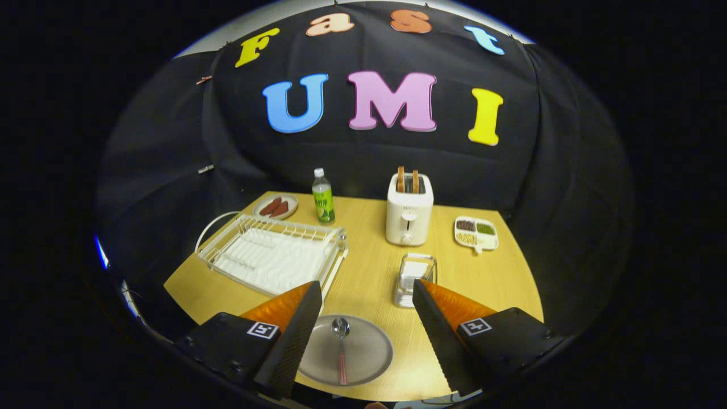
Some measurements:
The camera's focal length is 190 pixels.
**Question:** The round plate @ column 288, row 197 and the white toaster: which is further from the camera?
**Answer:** The round plate.

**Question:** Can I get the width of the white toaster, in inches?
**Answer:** About 4.5 inches.

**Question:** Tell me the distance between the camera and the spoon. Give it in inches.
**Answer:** About 11.6 inches.

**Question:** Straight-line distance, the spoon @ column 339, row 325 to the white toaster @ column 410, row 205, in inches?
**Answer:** About 13.8 inches.

